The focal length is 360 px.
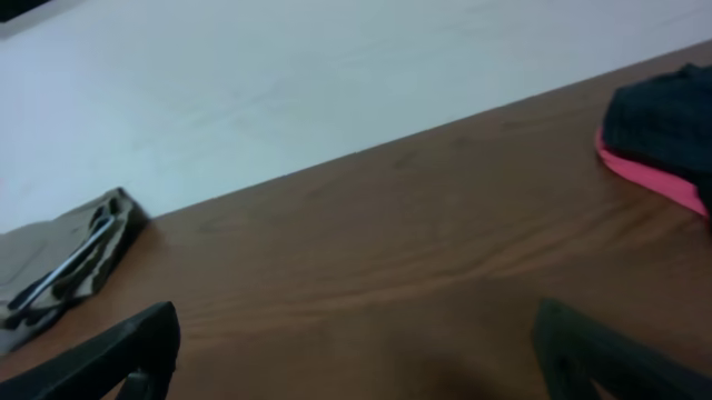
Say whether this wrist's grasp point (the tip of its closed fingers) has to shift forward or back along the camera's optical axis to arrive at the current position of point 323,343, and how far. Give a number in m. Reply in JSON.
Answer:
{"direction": "forward", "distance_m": 0.209}

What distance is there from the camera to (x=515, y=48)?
0.511 meters

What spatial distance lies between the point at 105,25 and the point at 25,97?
19.6cm

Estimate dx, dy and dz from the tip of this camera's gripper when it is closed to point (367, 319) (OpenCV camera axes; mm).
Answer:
(13, 69, 215)

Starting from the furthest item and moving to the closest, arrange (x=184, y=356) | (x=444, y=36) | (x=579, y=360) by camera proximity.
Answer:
(x=444, y=36)
(x=184, y=356)
(x=579, y=360)

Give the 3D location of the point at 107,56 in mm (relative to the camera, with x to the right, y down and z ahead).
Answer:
(-363, -211, 528)

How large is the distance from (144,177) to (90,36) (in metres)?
0.230

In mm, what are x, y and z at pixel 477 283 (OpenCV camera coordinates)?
(104, 71, 300)

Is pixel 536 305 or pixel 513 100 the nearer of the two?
pixel 536 305

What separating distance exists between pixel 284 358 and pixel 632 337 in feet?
0.826

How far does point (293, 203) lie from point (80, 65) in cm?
38.2

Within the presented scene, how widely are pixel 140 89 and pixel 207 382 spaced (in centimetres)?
45.4

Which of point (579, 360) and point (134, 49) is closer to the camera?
point (579, 360)

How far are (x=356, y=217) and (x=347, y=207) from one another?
0.031 metres

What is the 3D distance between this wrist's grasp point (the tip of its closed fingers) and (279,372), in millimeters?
234

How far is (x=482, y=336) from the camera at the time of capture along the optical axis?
26.0 centimetres

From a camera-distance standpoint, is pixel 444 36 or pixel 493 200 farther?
pixel 444 36

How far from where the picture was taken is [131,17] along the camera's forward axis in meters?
0.499

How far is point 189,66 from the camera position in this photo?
20.90 inches

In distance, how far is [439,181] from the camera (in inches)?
17.68

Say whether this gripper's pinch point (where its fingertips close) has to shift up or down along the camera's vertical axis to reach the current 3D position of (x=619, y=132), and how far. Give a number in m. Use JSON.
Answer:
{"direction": "up", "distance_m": 0.095}

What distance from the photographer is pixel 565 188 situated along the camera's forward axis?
35.9 centimetres

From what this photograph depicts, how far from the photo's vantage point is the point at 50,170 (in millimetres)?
634

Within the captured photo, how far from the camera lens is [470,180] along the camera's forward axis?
0.427 m

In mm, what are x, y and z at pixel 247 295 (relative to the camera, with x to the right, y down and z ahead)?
(-115, 105, 393)

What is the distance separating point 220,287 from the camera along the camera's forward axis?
422 millimetres

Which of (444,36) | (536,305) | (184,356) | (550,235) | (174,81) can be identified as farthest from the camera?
(174,81)
